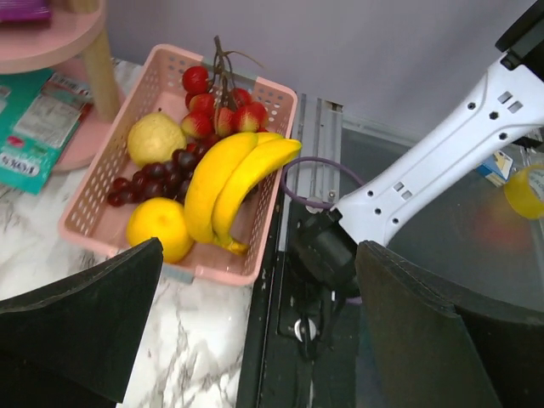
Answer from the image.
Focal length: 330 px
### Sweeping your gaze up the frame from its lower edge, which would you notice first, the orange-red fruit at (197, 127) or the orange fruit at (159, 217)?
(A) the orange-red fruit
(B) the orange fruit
B

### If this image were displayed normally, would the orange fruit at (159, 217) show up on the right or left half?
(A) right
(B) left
B

